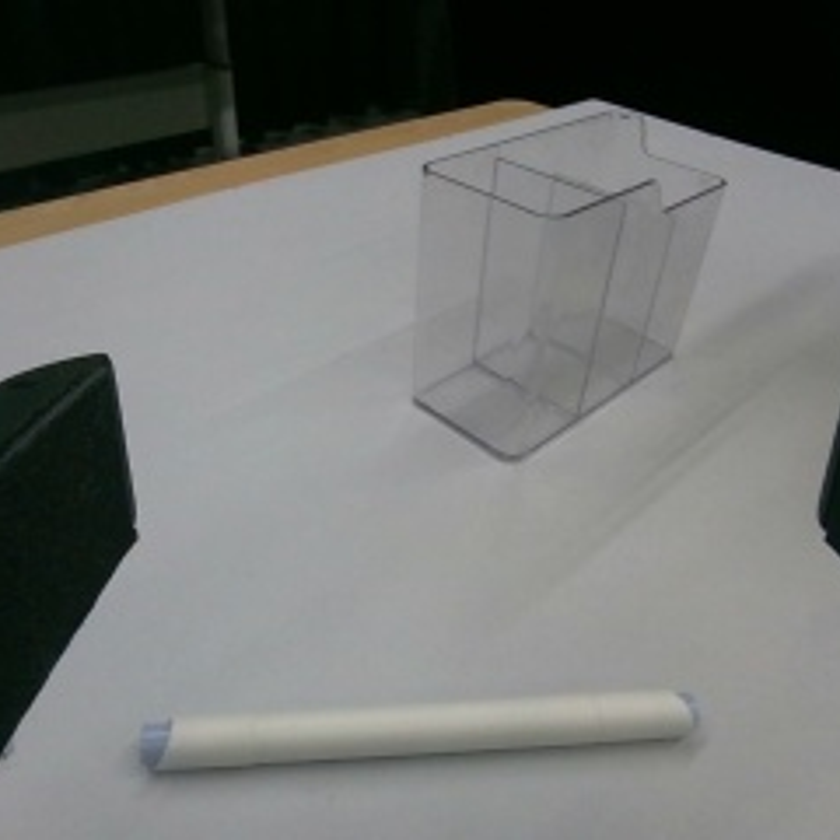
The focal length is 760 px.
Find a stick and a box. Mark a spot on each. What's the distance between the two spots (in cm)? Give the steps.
Stick: at (418, 729), depth ≈ 20.2 cm
Box: at (568, 274), depth ≈ 26.0 cm
Gap in the image plane ≈ 14.2 cm
Depth gap = 26.0 − 20.2 = 5.8 cm
Straight-line distance = √(gap in the image plane² + depth gap²) = √(14.2² + 5.8²) = 15.3 cm
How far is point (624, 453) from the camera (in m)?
0.313
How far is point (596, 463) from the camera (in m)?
0.307
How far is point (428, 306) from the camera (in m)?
0.297
